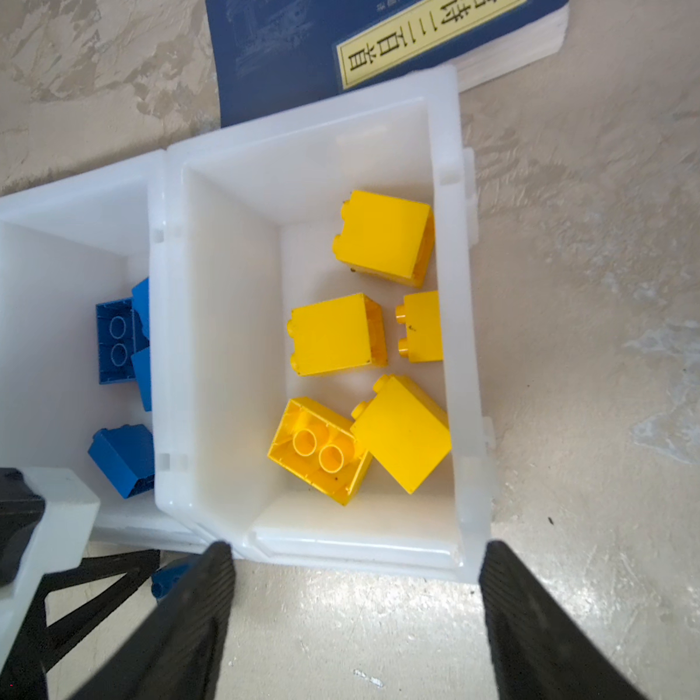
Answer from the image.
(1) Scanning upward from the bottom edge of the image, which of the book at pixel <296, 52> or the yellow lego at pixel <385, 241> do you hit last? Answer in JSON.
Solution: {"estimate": "the book"}
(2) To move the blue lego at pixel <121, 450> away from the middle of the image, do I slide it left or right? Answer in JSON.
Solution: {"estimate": "left"}
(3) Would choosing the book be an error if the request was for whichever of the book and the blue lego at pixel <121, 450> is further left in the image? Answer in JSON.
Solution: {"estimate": "yes"}
